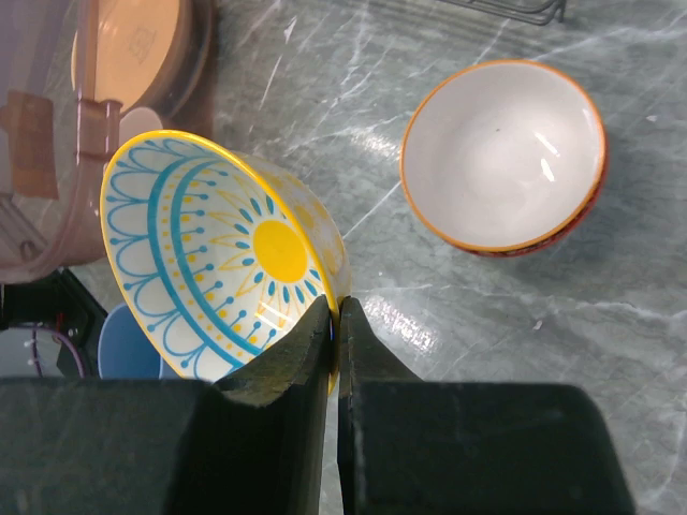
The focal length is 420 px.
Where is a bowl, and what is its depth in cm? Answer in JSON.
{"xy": [505, 160], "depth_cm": 28.3}
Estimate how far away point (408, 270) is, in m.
0.349
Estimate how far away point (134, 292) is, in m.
0.191
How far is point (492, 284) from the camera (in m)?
0.314
